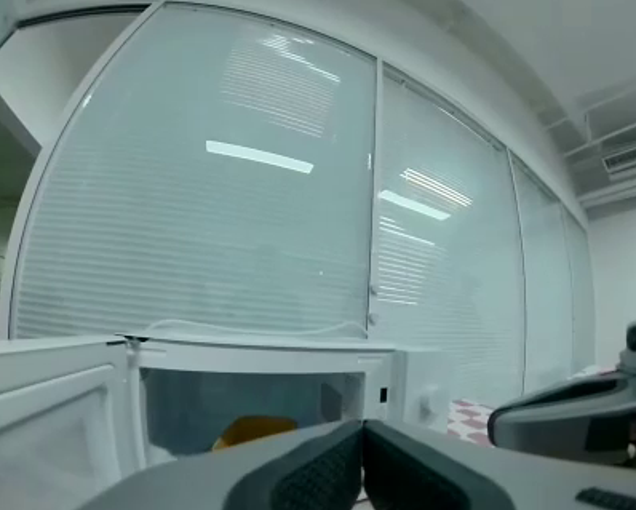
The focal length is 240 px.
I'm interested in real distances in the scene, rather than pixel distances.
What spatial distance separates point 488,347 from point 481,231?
1.909 feet

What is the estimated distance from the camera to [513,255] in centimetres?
111.6

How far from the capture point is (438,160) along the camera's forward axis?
105.3 centimetres

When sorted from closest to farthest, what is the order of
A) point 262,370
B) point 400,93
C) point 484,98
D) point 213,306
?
1. point 262,370
2. point 213,306
3. point 400,93
4. point 484,98

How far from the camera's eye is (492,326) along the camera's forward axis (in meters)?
0.92

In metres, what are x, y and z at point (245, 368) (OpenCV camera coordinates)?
(-0.086, 0.124, 0.252)

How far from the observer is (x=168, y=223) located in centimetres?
62.0

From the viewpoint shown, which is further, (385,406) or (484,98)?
(484,98)

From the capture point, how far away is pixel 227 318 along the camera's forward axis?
60.3 centimetres

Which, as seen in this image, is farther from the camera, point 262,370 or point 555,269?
point 555,269

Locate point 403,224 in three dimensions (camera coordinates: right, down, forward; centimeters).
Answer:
(31.3, -12.1, 86.9)

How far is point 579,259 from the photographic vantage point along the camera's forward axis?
1666 mm

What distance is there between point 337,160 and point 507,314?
1.10 metres

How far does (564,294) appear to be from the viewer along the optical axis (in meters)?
1.34

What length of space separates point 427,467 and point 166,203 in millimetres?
759

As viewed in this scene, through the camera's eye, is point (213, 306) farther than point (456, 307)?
No

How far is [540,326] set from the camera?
109.5cm

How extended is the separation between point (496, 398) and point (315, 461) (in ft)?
4.30

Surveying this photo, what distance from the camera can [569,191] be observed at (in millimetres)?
1913

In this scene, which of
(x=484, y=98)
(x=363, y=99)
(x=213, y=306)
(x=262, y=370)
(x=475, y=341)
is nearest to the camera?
(x=262, y=370)

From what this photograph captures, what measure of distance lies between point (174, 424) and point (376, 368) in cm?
39.9

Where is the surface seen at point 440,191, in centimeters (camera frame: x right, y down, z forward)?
(53.1, -30.5, 99.8)

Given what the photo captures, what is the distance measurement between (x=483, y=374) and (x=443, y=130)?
125.9cm
